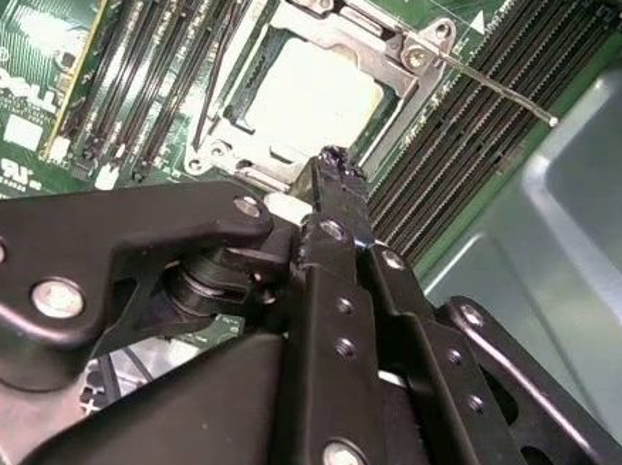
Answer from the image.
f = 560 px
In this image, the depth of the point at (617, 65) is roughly 21.6 centimetres.
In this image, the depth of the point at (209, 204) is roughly 10.7 centimetres.
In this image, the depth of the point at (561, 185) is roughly 22.2 centimetres.
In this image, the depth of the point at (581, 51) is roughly 21.1 centimetres.
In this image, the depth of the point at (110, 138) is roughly 21.7 centimetres.
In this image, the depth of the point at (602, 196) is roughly 20.1 centimetres.
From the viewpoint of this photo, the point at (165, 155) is 22.8 centimetres away.
